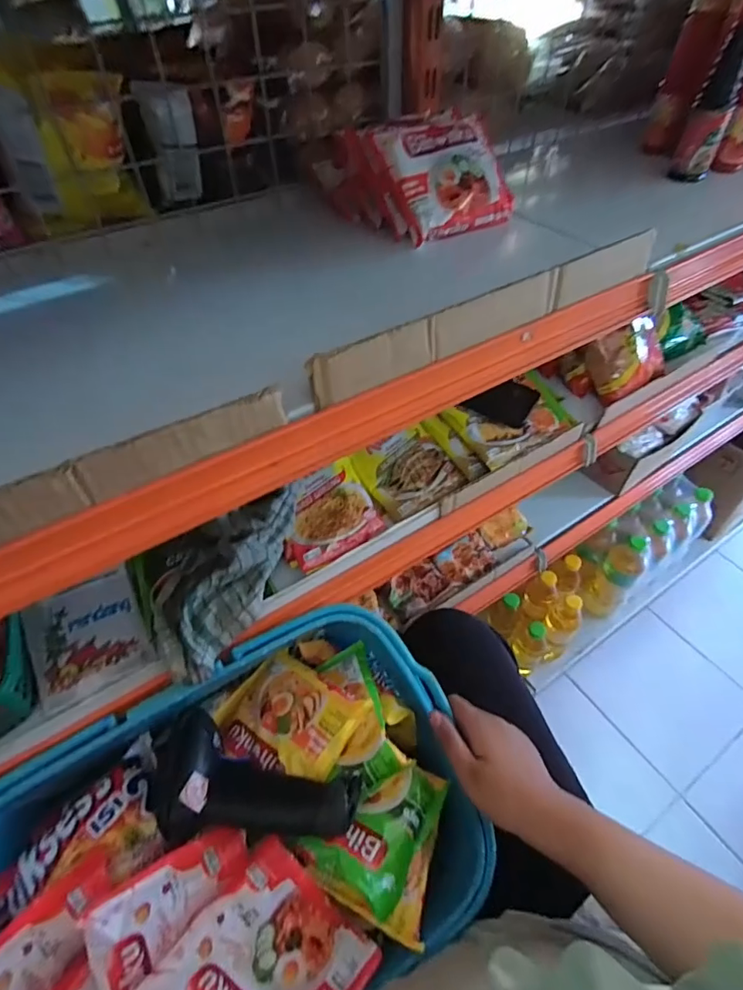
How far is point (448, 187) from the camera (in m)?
0.475
